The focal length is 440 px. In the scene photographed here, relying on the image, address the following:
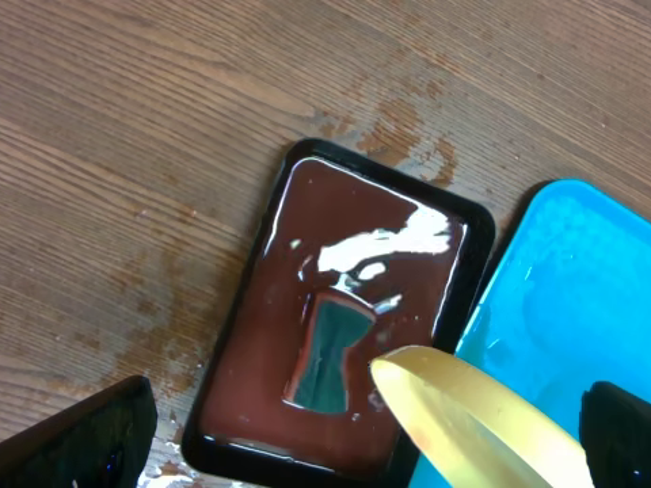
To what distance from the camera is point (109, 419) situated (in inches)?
3.27

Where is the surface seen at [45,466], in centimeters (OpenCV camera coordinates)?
(-4.1, 3.3, 6.8)

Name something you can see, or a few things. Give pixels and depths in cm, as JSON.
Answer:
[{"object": "black tray", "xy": [252, 366], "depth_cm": 37.8}]

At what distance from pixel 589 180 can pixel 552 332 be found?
15.5cm

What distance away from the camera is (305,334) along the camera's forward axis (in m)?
0.381

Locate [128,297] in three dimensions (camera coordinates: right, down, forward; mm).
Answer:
(-156, 43, 369)

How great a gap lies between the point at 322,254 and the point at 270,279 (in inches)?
1.90

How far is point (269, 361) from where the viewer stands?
0.379 m

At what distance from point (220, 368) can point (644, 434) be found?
34.4 centimetres

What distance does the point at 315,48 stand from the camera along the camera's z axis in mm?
380

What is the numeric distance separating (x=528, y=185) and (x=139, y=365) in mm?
379

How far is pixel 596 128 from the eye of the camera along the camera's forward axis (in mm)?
411

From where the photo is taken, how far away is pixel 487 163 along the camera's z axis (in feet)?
1.310

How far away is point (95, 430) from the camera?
0.260 ft

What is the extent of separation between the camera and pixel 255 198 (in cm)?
37.7
